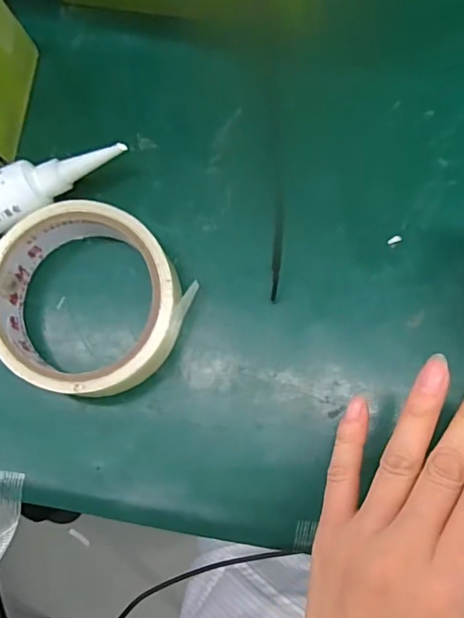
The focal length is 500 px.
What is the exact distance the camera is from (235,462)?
10.07 inches

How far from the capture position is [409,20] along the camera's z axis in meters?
0.296

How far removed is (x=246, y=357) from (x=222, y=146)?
117 millimetres

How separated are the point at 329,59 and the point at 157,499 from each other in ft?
0.825

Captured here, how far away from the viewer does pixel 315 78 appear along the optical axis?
0.983 ft

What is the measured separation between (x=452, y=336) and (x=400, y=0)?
0.181m

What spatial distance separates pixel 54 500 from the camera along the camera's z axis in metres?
0.264

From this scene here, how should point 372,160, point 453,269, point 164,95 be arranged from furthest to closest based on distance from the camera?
point 164,95, point 372,160, point 453,269

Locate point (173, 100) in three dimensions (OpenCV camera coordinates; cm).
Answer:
(-2.8, -10.8, 31.5)

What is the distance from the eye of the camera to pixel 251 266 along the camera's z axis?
0.919ft

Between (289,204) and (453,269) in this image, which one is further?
(289,204)

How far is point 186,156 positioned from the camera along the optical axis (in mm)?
305

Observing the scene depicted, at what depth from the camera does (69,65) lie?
1.083 ft

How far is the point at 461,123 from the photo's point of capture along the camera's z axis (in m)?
0.281

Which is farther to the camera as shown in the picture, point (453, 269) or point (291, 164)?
point (291, 164)

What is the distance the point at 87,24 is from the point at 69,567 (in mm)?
934

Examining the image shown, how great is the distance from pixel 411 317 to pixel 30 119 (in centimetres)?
23.5

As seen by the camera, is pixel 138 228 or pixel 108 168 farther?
pixel 108 168

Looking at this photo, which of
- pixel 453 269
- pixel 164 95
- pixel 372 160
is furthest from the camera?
pixel 164 95

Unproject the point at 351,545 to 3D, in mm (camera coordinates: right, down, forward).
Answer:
(45, 90, 174)

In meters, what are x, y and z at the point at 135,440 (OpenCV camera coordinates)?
(-0.050, 0.071, 0.266)

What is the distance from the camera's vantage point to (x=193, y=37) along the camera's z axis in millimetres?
317

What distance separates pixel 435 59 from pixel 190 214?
155mm
